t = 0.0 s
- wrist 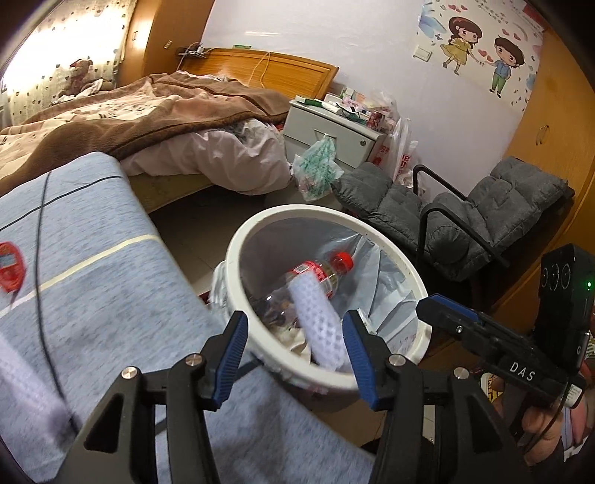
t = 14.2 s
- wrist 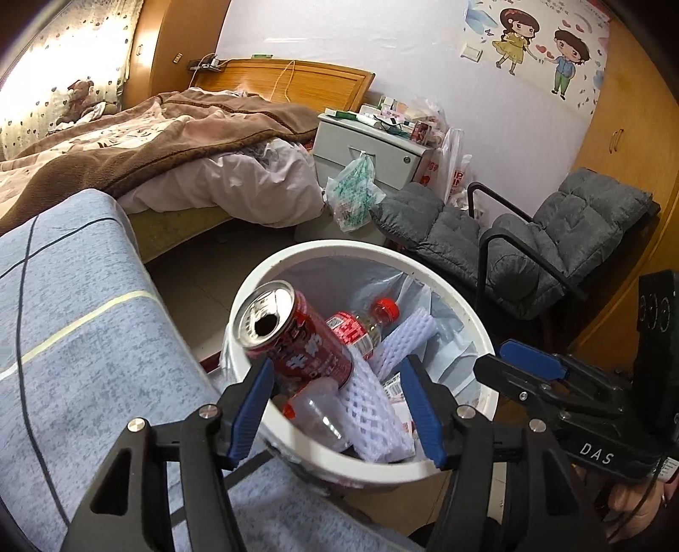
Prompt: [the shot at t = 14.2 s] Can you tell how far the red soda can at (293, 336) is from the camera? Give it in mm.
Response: 143 millimeters from the camera.

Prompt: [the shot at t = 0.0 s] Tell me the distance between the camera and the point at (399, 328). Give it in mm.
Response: Somewhere near 263 millimeters.

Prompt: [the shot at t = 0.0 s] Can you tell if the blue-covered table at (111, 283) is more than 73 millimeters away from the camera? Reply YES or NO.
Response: YES

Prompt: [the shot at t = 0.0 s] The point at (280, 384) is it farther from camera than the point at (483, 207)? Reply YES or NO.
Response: NO

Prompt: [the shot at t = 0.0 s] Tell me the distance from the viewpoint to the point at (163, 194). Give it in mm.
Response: That's 603 millimeters.

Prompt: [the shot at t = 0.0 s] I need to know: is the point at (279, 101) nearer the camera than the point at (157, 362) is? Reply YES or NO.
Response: NO

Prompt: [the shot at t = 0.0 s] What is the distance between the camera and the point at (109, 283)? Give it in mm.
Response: The point at (109, 283) sits about 142 millimeters away.

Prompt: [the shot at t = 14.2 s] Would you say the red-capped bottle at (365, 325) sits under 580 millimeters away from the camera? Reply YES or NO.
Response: YES

